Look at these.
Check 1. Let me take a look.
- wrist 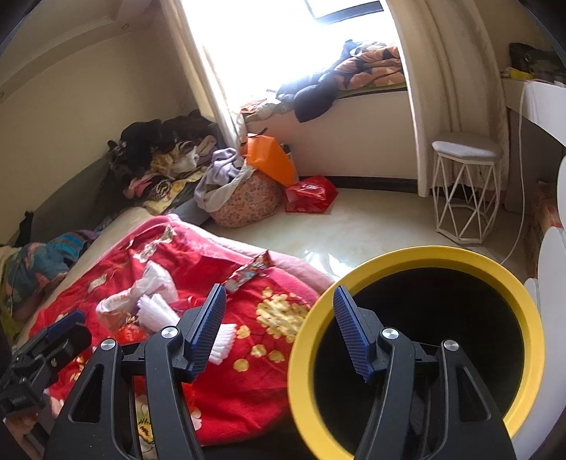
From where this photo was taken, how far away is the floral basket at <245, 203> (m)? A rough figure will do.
1.5 m
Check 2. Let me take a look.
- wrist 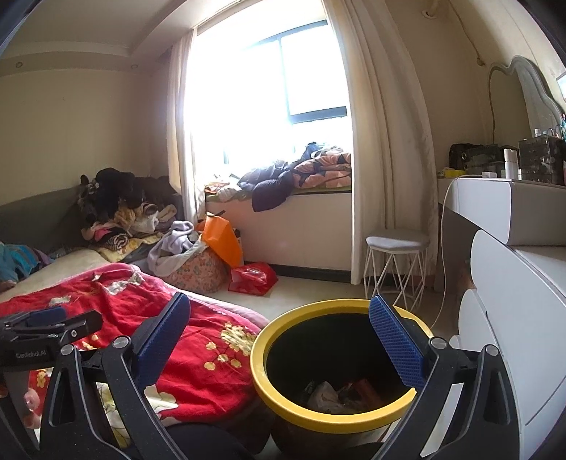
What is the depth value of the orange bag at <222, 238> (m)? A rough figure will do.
1.7 m
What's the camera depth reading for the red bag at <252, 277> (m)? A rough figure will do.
1.6 m
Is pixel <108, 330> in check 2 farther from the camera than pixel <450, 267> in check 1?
yes
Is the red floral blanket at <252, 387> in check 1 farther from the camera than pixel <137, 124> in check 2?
no
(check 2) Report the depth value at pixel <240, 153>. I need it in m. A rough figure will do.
2.3 m
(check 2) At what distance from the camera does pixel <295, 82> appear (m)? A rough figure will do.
2.1 m
